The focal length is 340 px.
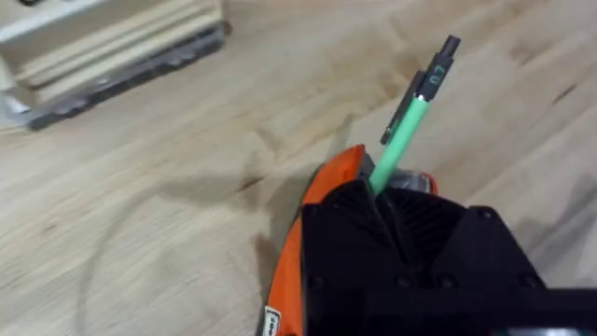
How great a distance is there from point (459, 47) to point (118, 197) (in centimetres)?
42.3

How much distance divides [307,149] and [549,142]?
0.305 m

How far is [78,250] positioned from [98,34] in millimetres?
185

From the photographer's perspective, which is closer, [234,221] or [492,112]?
[234,221]

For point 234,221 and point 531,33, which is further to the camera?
point 531,33

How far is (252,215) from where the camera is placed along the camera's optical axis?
0.327 metres

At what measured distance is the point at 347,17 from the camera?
1.328ft

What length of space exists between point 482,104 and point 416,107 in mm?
278

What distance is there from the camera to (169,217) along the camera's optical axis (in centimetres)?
31.3

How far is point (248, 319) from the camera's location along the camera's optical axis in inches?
12.01

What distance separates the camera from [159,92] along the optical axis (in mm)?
340

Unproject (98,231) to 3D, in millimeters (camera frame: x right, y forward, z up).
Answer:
(-174, 300, -53)

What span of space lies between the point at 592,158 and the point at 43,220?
0.604 metres

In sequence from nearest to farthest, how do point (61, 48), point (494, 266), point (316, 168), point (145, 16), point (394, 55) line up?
1. point (494, 266)
2. point (61, 48)
3. point (145, 16)
4. point (316, 168)
5. point (394, 55)

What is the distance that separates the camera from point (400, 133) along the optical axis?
19.1 cm

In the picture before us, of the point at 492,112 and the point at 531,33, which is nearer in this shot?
the point at 492,112

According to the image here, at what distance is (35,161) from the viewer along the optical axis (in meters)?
0.304

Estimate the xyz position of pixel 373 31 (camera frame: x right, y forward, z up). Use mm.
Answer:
(93, 407, 168)

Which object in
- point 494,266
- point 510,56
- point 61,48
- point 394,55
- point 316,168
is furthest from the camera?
point 510,56

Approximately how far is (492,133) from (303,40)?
0.248 meters

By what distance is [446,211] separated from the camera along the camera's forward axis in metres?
0.156

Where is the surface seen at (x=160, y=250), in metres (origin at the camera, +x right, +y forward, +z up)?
(-0.121, 0.305, -0.071)

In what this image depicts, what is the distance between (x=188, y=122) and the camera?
1.109 ft
